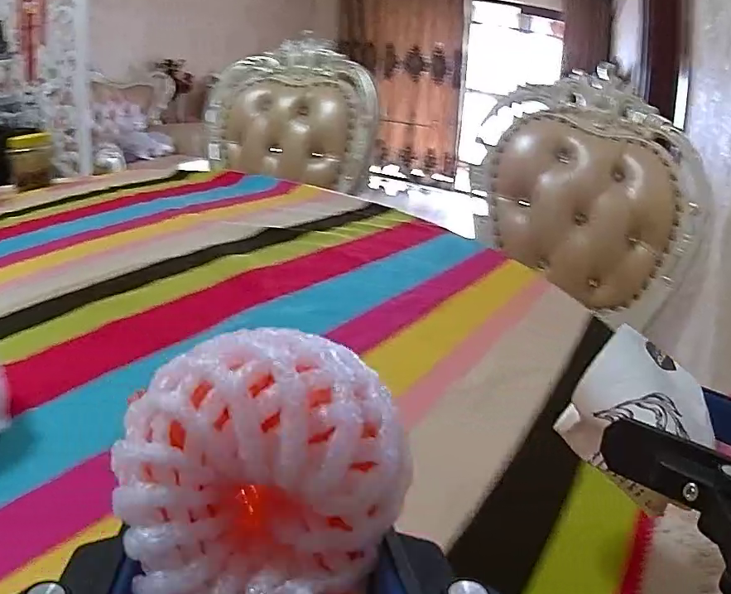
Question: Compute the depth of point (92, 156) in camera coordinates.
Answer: ~7.5 feet.

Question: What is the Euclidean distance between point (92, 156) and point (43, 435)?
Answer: ~8.2 feet.

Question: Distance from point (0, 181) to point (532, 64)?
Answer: ~15.8 feet.

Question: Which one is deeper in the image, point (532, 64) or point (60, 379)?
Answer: Point (532, 64).

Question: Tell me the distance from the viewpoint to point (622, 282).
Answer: ~3.3 feet.

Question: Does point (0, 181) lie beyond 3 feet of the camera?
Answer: Yes.

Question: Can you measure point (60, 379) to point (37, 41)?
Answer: ~8.9 feet.

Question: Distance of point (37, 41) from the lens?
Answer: ~6.7 feet.

